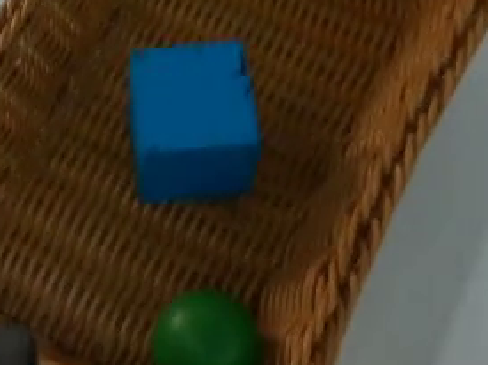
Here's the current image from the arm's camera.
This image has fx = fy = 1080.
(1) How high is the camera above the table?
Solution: 46.2 centimeters
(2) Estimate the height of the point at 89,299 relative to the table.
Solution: 1.5 centimeters
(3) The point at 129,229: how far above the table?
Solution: 1.6 centimeters
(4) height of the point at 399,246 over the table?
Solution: 0.0 centimeters
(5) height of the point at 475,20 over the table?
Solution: 6.4 centimeters
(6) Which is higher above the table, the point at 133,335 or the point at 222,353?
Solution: the point at 222,353
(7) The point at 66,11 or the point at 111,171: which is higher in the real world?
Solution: the point at 66,11
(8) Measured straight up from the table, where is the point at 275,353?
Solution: 4.8 centimeters
